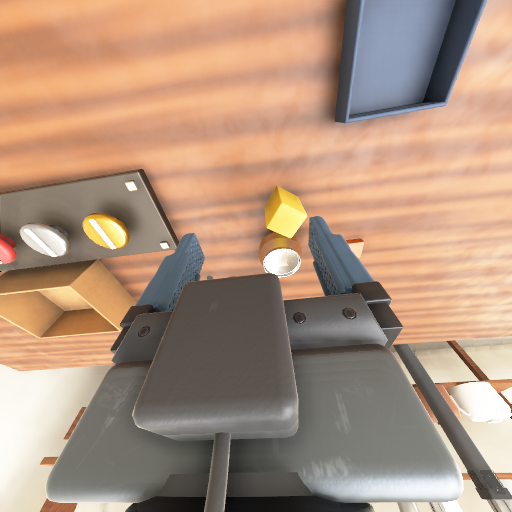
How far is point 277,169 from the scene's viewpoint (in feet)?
0.64

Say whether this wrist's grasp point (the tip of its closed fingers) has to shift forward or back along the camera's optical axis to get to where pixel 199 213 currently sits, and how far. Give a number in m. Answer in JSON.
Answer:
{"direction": "forward", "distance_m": 0.068}

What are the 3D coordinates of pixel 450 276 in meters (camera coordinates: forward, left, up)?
(0.297, -0.319, -0.034)

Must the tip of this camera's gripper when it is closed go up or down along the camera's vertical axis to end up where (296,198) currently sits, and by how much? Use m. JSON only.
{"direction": "up", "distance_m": 0.049}

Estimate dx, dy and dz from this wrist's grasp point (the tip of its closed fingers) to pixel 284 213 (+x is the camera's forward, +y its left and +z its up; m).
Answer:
(0.015, -0.030, 0.026)

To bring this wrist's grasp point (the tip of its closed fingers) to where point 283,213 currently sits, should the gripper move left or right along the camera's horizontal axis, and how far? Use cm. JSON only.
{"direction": "right", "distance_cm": 2.9}

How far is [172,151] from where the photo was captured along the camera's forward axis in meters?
0.18

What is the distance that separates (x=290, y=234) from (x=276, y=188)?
0.180 ft

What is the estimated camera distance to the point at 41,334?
0.31 m

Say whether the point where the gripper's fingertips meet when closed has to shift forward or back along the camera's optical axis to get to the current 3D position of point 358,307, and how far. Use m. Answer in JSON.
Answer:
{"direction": "back", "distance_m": 0.091}

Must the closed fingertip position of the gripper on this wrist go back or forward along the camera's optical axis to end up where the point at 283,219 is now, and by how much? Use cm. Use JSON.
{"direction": "forward", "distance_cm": 1.9}

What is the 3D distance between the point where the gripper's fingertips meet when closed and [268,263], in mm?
75

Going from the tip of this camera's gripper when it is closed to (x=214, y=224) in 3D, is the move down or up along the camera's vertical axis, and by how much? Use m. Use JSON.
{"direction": "up", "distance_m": 0.026}

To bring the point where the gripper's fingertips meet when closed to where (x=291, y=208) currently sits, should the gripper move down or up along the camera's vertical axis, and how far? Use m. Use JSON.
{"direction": "up", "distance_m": 0.030}

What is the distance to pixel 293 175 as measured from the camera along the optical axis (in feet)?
0.65

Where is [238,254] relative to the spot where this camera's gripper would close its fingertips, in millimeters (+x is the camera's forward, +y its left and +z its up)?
(109, 23, -13)

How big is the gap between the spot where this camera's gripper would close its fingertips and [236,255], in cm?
11.4

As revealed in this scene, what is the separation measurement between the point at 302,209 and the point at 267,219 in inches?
1.43

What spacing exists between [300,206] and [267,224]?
3.9cm

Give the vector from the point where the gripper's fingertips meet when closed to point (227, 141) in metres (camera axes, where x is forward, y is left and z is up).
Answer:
(0.021, 0.026, 0.098)
